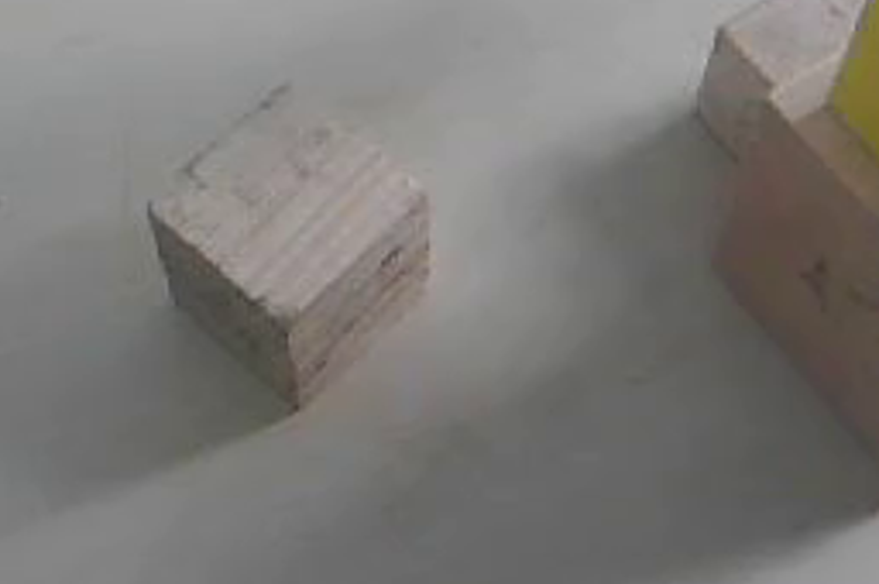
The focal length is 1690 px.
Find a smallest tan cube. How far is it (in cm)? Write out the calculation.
Position in the image: (293, 225)
Edges: (200, 156), (386, 324)
Apparent size = √((386 - 200)² + (324 - 156)²) = 251 px
Real size ≈ 6.4 cm
Depth = focal length × real size / apparent size = 1690 × 6.4 / 251 = 43.1 cm
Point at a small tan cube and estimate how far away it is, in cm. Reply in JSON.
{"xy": [794, 29], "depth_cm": 43.5}
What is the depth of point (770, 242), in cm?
41.0
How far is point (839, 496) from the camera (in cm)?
41.6
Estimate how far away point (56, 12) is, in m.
0.495
